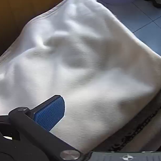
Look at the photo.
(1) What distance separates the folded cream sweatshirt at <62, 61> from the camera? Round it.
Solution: 24 centimeters
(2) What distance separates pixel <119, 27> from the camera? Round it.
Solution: 24 centimeters
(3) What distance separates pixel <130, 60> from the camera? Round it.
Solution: 21 centimeters
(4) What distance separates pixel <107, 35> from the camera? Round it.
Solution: 23 centimeters
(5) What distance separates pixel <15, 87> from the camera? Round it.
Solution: 24 centimeters
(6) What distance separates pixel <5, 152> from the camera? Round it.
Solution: 7 centimeters
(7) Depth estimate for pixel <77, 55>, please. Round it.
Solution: 23 centimeters
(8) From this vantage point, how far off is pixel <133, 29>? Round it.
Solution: 115 centimeters
